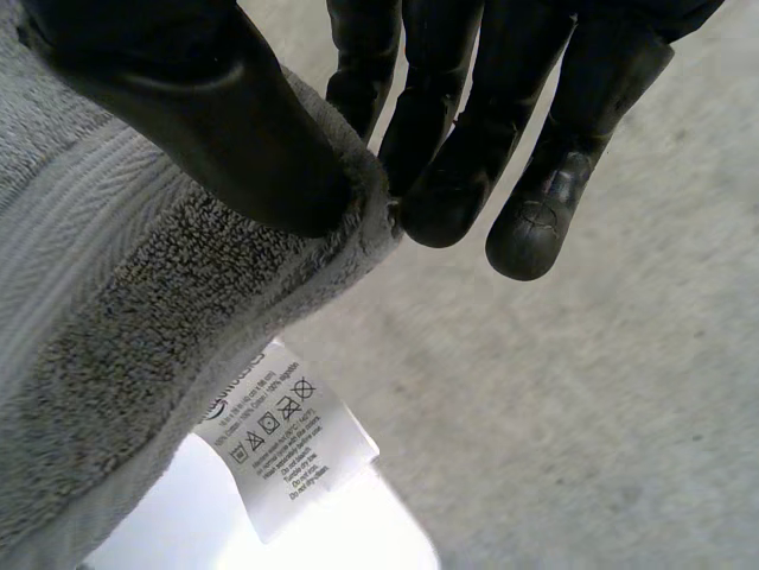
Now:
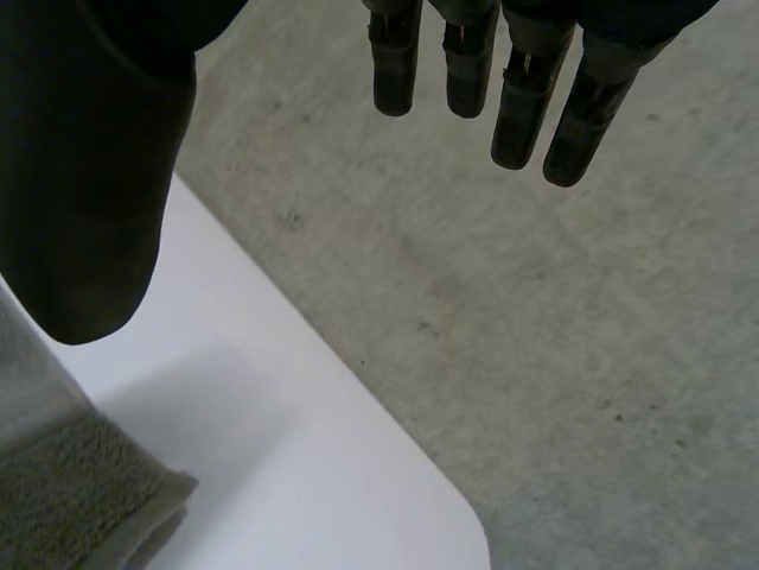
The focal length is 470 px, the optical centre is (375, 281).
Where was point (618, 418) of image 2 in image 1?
[559, 482]
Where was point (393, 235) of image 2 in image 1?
[377, 313]
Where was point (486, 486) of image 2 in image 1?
[446, 529]
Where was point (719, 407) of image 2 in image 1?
[645, 481]
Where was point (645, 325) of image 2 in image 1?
[583, 405]
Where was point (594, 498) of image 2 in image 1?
[537, 549]
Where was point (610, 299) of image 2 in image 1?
[553, 380]
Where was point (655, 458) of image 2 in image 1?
[590, 520]
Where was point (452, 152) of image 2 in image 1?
[427, 250]
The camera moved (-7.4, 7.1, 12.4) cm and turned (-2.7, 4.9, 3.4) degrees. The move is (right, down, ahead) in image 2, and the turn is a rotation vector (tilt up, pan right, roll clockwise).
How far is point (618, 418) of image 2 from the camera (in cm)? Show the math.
In image 1: (559, 482)
Lens distortion: small
Without the rotation = (559, 482) rotated by (2.7, -4.9, -3.4) degrees = (522, 441)
Disparity in x = 522 − 618 = -96 px
Pixels from centre = 522 − 375 = 147 px
Depth = (focal length × move right − pixels from centre × move ahead) / disparity = (470 × (-7.4) − 147 × 12.4) / (-96) = (-3478 − 1822.8) / (-96) = -5300.8 / (-96) = 55.2 cm
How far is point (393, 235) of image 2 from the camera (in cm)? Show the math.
In image 1: (377, 313)
Lens distortion: small
Without the rotation = (377, 313) rotated by (2.7, -4.9, -3.4) degrees = (338, 292)
Disparity in y = 292 − 235 = 57 px
Pixels from centre = 292 − 281 = 11 px
Depth = (focal length × move down − pixels from centre × move ahead) / disparity = (470 × 7.1 − 11 × 12.4) / 57 = (3337 − 136.4) / 57 = 3200.6 / 57 = 56.2 cm
